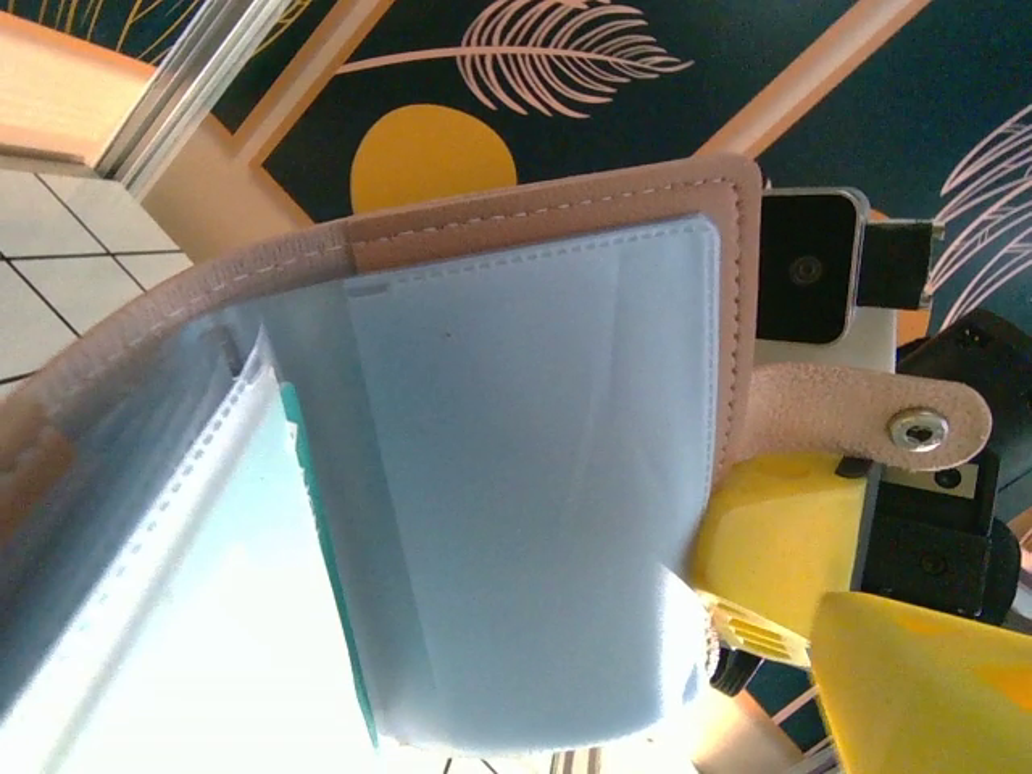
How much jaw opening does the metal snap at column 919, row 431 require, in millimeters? 11
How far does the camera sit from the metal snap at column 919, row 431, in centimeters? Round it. 12
